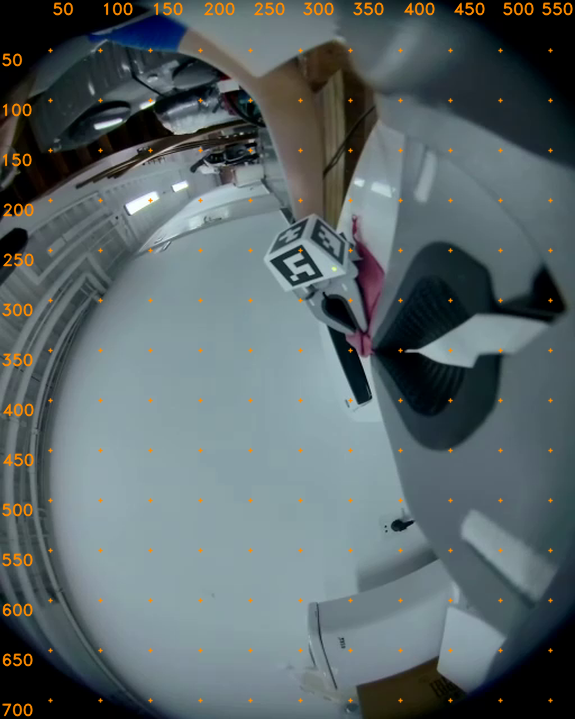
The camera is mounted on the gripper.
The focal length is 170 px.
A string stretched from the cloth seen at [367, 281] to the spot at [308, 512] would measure 23.2 inches.
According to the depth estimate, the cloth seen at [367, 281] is 9.0 inches from the camera.
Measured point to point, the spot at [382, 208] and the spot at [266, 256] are 7.8 inches apart.
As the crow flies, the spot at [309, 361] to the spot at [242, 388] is 10.6 inches.
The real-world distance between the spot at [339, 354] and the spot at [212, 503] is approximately 23.6 inches.
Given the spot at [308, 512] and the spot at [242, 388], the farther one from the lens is the spot at [242, 388].
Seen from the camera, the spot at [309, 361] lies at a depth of 24.7 inches.
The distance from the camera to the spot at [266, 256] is 7.5 inches.
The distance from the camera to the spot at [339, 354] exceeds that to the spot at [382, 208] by 7.5 inches.
